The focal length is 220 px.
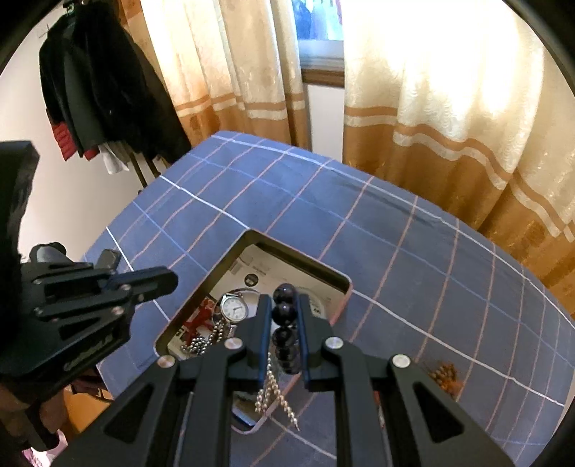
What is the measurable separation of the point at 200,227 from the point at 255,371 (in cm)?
31.7

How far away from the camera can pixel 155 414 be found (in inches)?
1.46

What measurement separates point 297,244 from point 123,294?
9.38 inches

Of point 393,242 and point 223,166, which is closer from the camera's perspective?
point 393,242

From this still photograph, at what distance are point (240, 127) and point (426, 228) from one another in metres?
0.843

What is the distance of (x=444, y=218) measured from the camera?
0.301 meters

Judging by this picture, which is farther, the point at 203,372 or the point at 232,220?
the point at 232,220

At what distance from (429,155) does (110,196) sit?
5.391 feet

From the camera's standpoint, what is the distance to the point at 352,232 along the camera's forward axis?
310mm

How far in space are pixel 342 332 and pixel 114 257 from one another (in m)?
0.419

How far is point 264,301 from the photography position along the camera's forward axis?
110 mm

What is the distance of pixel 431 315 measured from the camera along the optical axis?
0.225 meters

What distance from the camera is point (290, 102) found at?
68.5 cm

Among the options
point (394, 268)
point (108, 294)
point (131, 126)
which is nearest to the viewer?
point (108, 294)

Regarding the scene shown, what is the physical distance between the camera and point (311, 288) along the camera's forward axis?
0.266 m

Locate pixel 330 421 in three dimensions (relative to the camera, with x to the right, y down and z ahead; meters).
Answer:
(0.048, 0.202, 0.171)

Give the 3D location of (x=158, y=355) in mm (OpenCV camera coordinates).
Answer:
(-146, 137, 190)

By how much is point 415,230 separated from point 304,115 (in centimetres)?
63.4

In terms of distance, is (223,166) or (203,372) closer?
(203,372)

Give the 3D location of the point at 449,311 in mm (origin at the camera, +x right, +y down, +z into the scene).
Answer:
(218, 99, 222)

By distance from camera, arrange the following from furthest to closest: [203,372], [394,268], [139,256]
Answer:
[139,256] → [394,268] → [203,372]

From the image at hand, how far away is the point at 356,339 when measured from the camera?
22.5 cm

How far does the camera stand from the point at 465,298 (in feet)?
0.739
